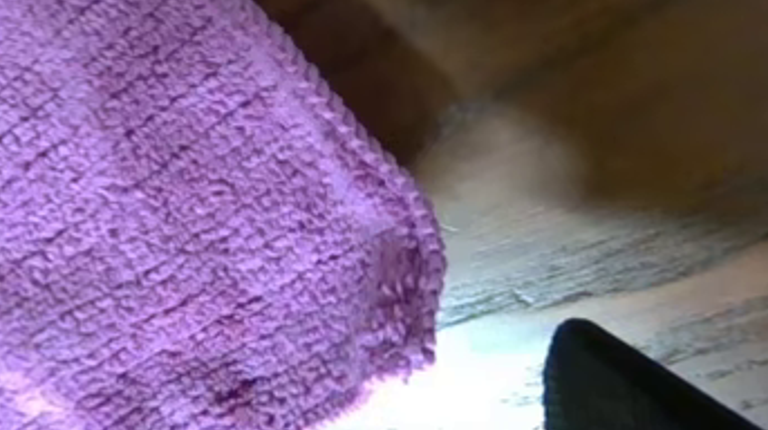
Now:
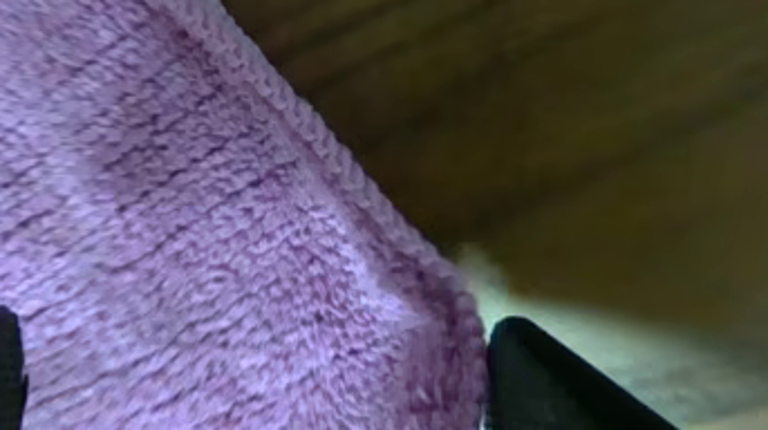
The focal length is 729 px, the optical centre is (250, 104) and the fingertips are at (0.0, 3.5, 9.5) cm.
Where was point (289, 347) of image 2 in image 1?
[279, 252]
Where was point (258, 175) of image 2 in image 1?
[246, 97]
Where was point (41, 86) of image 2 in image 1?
[52, 25]
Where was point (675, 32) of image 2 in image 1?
out of view
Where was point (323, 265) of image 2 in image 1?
[304, 177]
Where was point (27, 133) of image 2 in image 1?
[42, 70]
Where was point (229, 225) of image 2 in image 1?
[225, 142]
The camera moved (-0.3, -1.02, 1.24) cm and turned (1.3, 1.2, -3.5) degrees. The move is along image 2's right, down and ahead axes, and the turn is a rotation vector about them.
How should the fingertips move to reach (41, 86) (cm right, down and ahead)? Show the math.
Same point in image 1: (52, 25)
Lens distortion: small
With the camera's turn undone = (52, 25) rotated by (-1.3, -1.2, 3.5) degrees = (41, 29)
Parallax in y = 29 - 86 = -57 px
Pixels from centre = 29 - 104 = -75 px
Depth = (focal length * move down - pixels from centre * move ahead) / parallax = (729 * (-1.02) - (-75) * 1.24) / (-57) = (-743.58 - (-93)) / (-57) = -650.58 / (-57) = 11.4 cm
Right of the camera = (x - centre x) * depth / focal length = (41 - 250) * 11.4 / 729 = -3.3 cm
Down from the camera = (y - centre y) * depth / focal length = (86 - 104) * 11.4 / 729 = -0.3 cm
Offset = (right, down, depth) - fingertips = (-3.3, -0.3, 11.4) - (0.0, 3.5, 9.5) = (-3.3, -3.8, 1.9) cm
Between the fingers? no
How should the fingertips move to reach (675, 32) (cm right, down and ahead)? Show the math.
Same point in image 1: out of view, so can't triangulate
Estimated depth: about 9.4 cm
Right of the camera = (x - centre x) * depth / focal length = (675 - 250) * 9.4 / 729 = 5.5 cm
Down from the camera = (y - centre y) * depth / focal length = (32 - 104) * 9.4 / 729 = -0.9 cm
Offset = (right, down, depth) - fingertips = (5.5, -0.9, 9.4) - (0.0, 3.5, 9.5) = (5.5, -4.4, -0.1) cm
Between the fingers? no
